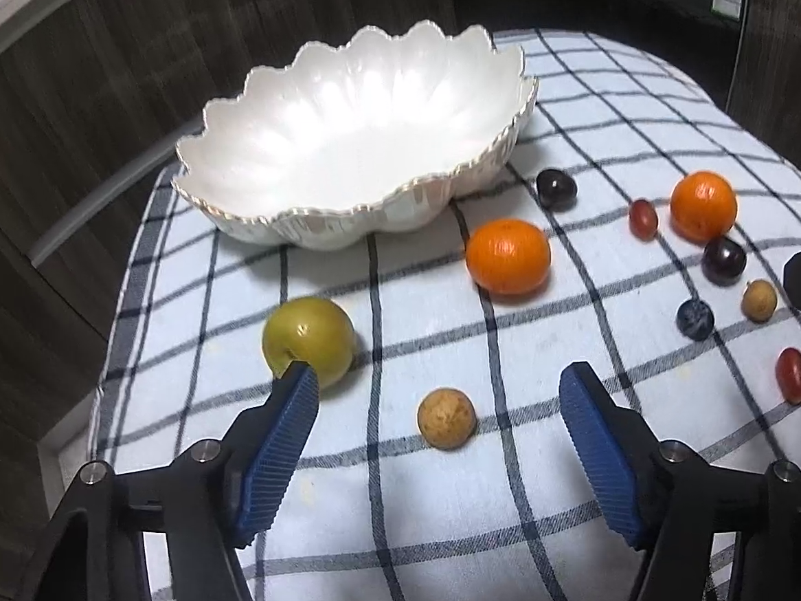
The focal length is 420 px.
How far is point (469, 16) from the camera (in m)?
0.78
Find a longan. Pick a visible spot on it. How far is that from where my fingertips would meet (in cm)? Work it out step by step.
Where the fingertips would meet: at (435, 368), depth ~ 13.1 cm
Longan: at (446, 419), depth ~ 17.2 cm
Ahead = object depth - fingertip depth = 17.2 - 13.1 = 4.1 cm
Right of the fingertips ~ 0.4 cm
Down from the fingertips ~ 3.4 cm
Total distance = sqrt(ahead**2 + right**2 + down**2) = sqrt(4.1**2 + 0.4**2 + 3.4**2) = 5.3 cm
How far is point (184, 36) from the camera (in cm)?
52.4
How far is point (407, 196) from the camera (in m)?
0.21
